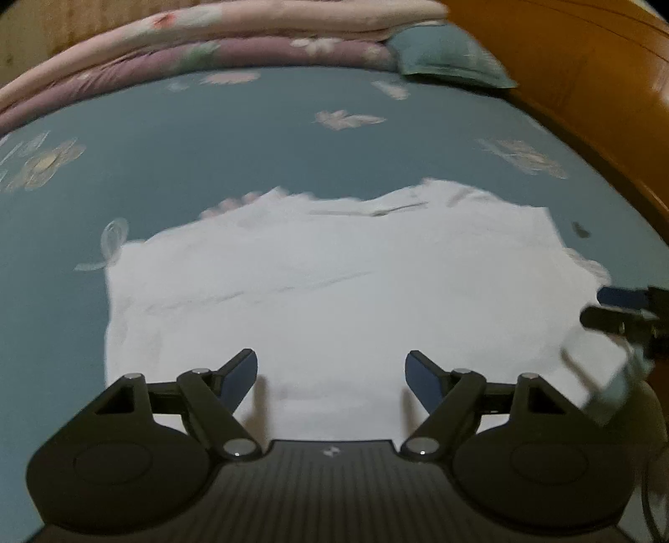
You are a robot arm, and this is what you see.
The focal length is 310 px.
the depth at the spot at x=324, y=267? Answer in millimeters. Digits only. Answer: 250
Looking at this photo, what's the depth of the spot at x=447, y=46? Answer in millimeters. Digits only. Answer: 701
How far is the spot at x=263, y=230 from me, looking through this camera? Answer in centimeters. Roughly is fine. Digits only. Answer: 27
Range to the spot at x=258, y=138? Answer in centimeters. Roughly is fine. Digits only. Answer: 38
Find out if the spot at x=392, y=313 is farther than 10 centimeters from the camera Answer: Yes.
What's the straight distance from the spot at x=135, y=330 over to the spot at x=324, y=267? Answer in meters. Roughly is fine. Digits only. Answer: 0.15
